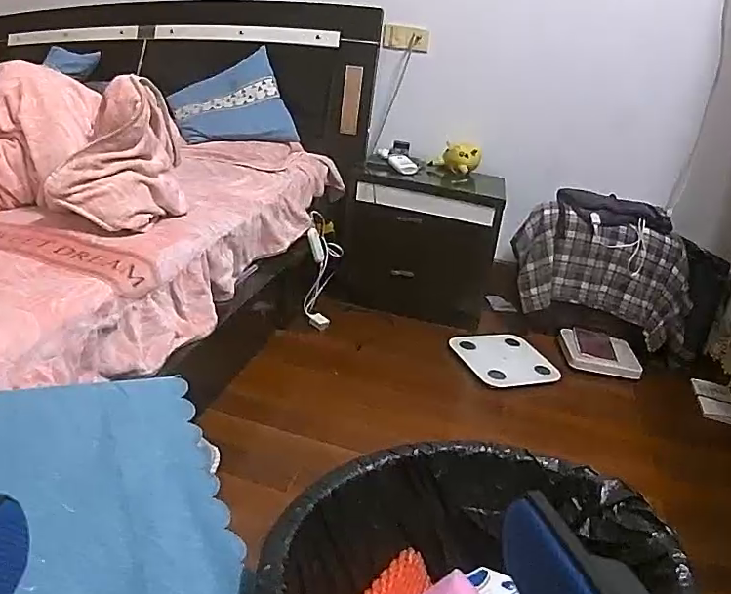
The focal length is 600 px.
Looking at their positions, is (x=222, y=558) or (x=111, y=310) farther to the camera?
(x=111, y=310)

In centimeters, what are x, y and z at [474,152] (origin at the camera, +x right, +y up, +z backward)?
(40.5, 52.2, -211.7)

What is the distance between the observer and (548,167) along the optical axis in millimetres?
2159

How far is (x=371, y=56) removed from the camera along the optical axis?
2133mm

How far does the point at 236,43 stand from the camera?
2.200 m

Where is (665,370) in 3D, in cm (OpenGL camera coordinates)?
(111.6, -24.5, -201.1)

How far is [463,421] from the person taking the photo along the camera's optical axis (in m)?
1.558

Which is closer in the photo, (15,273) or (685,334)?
(15,273)

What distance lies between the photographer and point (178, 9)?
2.215 meters

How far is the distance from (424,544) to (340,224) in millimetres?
1586

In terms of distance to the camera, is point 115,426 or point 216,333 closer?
point 115,426

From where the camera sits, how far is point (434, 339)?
1.962m

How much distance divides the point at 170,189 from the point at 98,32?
1569 millimetres

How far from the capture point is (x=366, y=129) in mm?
2210

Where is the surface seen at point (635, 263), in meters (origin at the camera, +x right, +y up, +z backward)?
(0.951, 0.127, -1.952)

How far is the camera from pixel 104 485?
0.447m

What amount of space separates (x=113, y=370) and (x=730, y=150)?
2.214 m

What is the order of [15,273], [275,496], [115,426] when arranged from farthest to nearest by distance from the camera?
[275,496] > [15,273] > [115,426]

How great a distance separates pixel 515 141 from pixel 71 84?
1540mm

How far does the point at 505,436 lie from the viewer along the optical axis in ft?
4.985

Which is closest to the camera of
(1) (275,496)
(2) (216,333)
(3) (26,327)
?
(3) (26,327)

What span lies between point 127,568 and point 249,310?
3.951 ft

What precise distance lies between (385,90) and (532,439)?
1.388m
